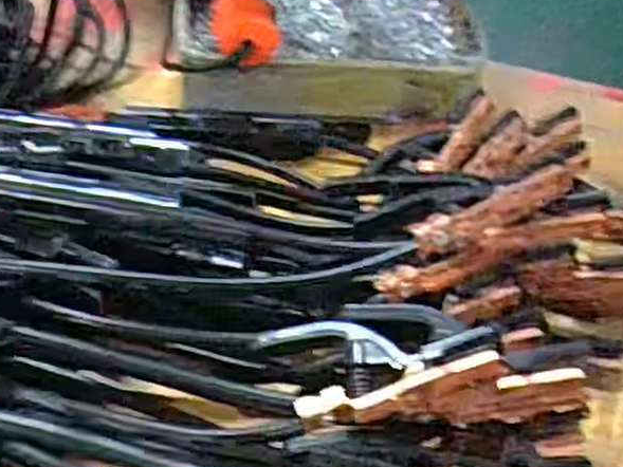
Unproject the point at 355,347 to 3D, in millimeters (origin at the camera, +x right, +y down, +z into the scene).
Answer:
(21, 55, 414)

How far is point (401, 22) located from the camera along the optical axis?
2.457 feet

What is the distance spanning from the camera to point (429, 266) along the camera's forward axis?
46.8cm

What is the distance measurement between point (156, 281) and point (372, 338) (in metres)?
0.122

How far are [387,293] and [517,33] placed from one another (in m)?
2.189

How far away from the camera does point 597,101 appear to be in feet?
2.416

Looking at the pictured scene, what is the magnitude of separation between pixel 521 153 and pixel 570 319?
0.129 metres

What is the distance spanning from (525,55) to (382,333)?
2.256 metres

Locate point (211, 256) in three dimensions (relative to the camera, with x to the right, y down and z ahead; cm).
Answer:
(-5.8, 1.3, 48.0)

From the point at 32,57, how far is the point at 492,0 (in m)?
2.042

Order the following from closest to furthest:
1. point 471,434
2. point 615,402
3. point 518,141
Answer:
point 471,434 < point 615,402 < point 518,141

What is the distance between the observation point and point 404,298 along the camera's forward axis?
468 millimetres

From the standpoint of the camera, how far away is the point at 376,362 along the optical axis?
409 millimetres

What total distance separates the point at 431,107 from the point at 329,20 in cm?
12.8

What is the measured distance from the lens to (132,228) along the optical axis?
0.481 m

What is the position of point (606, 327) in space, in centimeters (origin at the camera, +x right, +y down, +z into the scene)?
(18.6, 5.9, 55.3)

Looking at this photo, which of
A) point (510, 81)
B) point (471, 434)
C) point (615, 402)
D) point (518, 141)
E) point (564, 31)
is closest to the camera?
point (471, 434)

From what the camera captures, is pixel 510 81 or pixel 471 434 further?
pixel 510 81

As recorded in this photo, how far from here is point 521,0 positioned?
2455 mm

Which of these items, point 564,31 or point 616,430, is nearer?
point 616,430

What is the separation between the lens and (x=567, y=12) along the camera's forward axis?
7.986 ft

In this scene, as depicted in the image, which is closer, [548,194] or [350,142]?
[548,194]

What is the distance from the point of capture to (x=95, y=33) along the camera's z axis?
73.3cm
